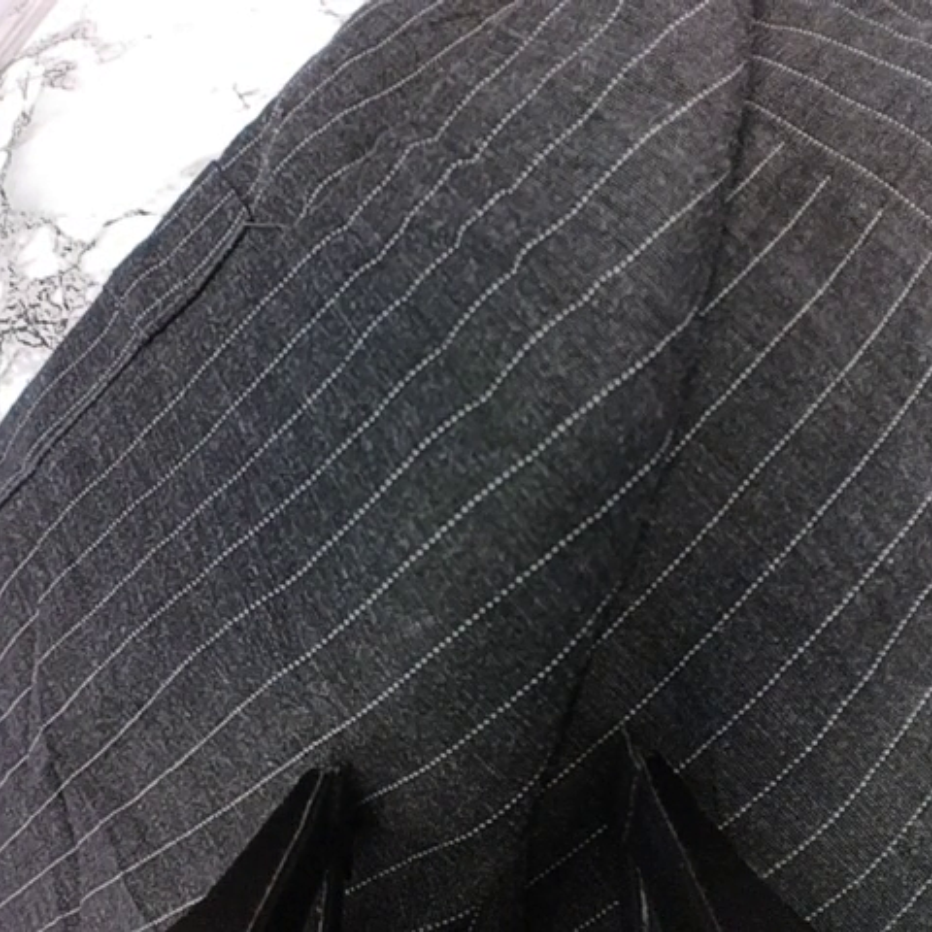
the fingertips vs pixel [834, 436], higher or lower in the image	Lower.
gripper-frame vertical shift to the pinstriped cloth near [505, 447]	Up by 4.6 cm.
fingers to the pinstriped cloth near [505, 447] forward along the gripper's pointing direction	2.7 cm.
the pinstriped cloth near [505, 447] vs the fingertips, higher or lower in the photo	Higher.
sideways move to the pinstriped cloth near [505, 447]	Right by 0.4 cm.
